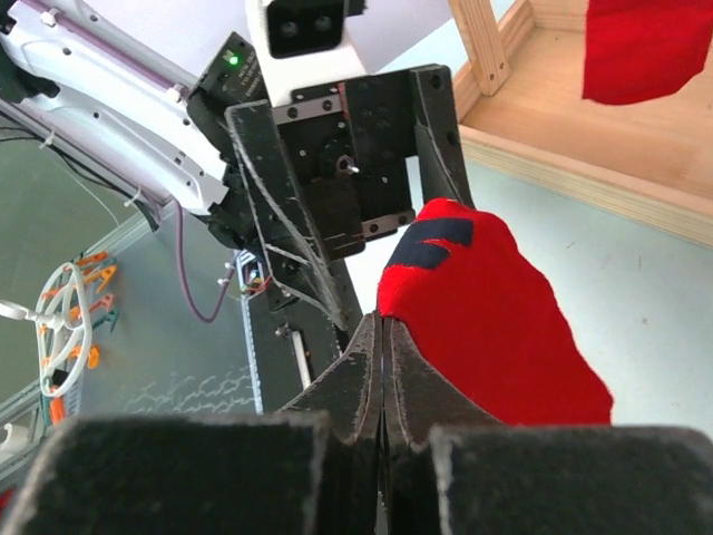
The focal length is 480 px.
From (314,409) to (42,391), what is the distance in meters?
0.895

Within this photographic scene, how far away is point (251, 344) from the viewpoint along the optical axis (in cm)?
64.2

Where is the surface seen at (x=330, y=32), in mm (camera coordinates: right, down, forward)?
(-13, -122, 251)

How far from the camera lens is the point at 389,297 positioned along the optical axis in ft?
0.471

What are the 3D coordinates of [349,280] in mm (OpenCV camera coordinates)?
(-8, 16, 605)

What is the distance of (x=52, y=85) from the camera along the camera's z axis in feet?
1.451

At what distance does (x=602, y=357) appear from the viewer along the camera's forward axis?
1.340 feet

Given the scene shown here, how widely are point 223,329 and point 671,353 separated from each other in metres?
0.542

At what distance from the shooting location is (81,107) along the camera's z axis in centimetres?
46.4

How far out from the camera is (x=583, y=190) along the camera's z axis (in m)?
0.464

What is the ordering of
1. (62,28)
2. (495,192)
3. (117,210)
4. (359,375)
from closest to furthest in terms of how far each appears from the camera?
1. (359,375)
2. (62,28)
3. (495,192)
4. (117,210)

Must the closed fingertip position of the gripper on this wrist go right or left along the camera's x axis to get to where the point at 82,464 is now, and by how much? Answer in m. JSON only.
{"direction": "left", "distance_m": 0.027}

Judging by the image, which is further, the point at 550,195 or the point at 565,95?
the point at 565,95

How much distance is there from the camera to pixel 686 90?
47.7 cm

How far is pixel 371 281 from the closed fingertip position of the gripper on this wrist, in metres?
0.441

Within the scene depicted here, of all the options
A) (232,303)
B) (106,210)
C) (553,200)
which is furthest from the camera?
(106,210)

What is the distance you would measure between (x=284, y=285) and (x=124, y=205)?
77.0cm

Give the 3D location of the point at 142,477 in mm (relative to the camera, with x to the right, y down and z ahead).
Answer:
(-14, 14, 32)

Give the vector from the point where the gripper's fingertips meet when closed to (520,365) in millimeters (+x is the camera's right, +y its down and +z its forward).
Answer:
(48, 16, 11)

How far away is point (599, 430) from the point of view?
3.2cm

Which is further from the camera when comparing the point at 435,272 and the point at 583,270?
the point at 583,270

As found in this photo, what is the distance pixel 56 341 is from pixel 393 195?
77.4 centimetres

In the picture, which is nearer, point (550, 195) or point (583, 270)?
point (583, 270)

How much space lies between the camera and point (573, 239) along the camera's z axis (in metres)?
0.474

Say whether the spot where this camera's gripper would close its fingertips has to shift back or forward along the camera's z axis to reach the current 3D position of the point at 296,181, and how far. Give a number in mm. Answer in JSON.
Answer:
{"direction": "forward", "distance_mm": 96}

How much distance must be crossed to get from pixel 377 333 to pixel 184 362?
63.9 cm

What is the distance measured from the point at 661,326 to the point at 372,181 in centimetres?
29.2
